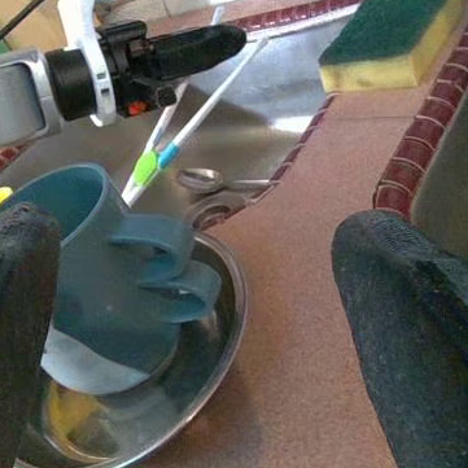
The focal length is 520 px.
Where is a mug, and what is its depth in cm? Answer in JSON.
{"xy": [130, 285], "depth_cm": 22.1}
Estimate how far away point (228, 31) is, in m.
0.368
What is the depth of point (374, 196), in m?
0.282
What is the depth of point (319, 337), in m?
0.231
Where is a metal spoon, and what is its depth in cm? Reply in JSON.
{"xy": [202, 182], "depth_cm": 66.2}
